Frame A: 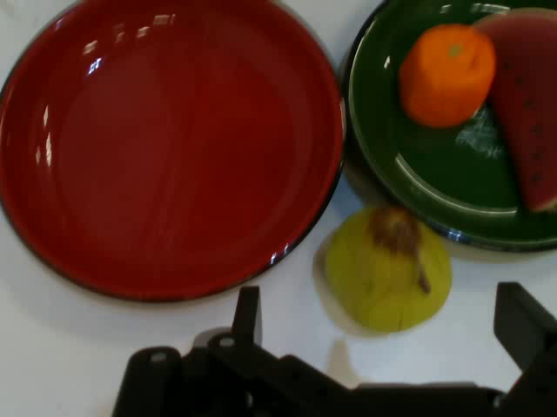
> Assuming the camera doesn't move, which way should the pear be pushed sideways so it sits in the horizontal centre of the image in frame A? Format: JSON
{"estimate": "left"}
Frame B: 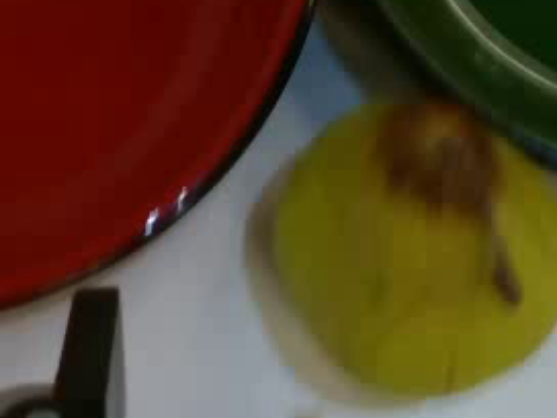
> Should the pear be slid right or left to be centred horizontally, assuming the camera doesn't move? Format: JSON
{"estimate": "left"}
